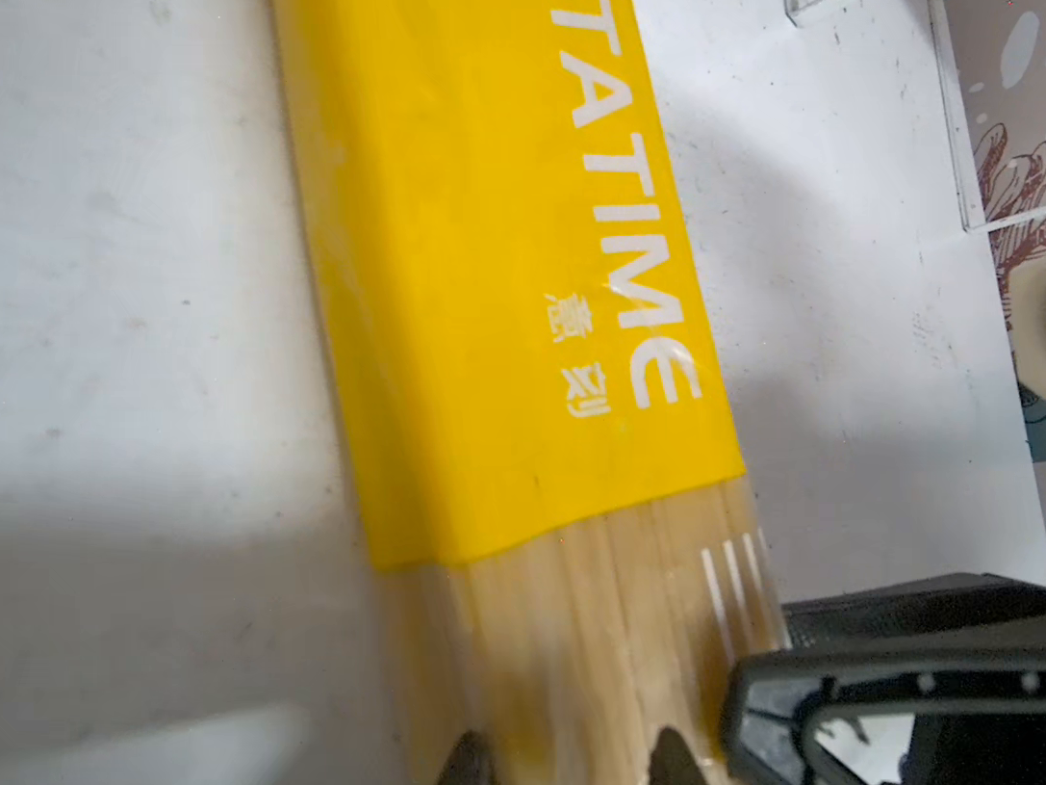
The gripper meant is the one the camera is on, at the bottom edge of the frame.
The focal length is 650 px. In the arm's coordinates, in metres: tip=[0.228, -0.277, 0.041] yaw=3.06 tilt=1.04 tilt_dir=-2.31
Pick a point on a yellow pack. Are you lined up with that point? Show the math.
Yellow pack: pixel (530, 391)
Going straight down, the gripper lands at: (548, 759)
Offset right in the image ≈ -0.004 m
Offset up in the image ≈ 0.052 m
Image right, in the arm's axes = (cos(yaw), sin(yaw)) = (cos(3.06), sin(3.06)) = (-0.997, 0.082)
Image up, in the arm's axes = (-sin(yaw), cos(yaw)) = (-0.082, -0.997)
Move = offset right × image right + offset up × image up = -0.004 × (-0.997, 0.082) + 0.052 × (-0.082, -0.997) = (0.000, -0.052) m
Goal = tip + move = (0.228, -0.277) + (0.000, -0.052) = (0.228, -0.329) m
Length of the move = √(0.000² + (-0.052)²) = 0.052 m
Lined up (within 0.02 m)? 0.052 ≥ 0.02, so no
